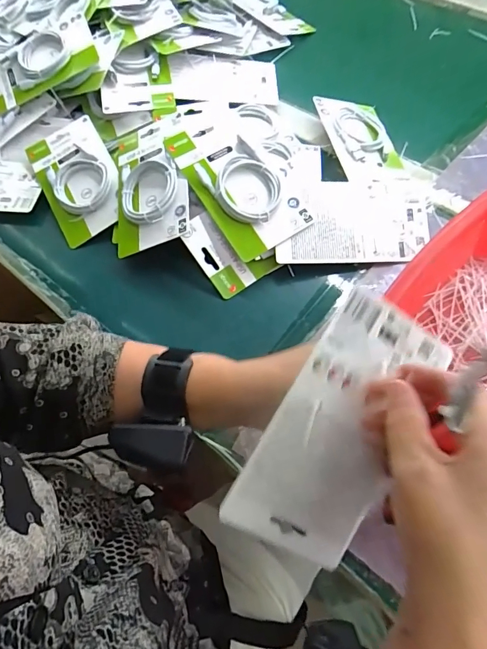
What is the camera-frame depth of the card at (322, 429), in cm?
28.4
